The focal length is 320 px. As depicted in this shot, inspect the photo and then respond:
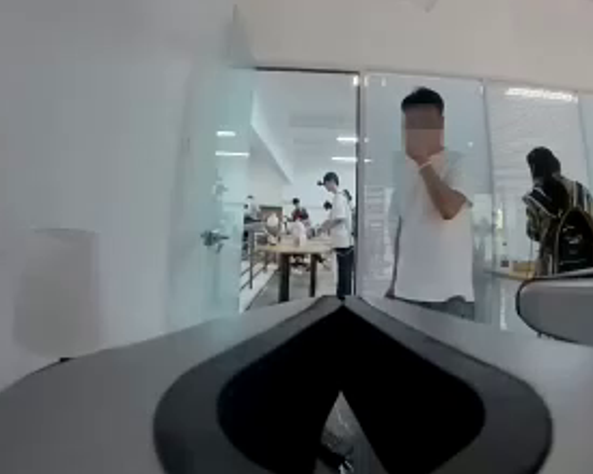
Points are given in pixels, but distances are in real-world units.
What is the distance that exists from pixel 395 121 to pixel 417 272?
1.485m

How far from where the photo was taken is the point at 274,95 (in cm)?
262.7

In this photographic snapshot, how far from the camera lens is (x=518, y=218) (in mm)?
2370

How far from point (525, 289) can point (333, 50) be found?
2632 mm

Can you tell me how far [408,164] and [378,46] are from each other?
1.561 meters

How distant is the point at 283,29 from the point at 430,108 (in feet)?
5.770

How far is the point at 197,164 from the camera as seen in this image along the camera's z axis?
1.675 m

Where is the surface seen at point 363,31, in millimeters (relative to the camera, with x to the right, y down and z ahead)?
(533, -1671, 2261)

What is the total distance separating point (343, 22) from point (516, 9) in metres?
1.760

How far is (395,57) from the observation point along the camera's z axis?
7.450 feet

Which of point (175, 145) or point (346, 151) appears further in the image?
point (346, 151)

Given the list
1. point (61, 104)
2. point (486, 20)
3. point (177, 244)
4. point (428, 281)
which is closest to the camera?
point (61, 104)

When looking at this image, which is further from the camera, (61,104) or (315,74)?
(315,74)

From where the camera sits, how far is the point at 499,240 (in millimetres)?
2399

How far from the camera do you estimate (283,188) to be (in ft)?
11.582

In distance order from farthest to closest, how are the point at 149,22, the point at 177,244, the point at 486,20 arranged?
1. the point at 486,20
2. the point at 177,244
3. the point at 149,22

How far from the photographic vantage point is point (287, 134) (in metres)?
2.970

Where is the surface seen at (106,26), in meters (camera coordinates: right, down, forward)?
(-0.590, -0.578, 0.772)

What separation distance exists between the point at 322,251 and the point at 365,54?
7.272 feet

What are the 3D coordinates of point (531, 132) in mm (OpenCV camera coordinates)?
(2035, -800, 2287)

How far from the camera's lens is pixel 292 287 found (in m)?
4.482

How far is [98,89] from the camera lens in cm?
81.9

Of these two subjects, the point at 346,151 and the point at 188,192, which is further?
the point at 346,151
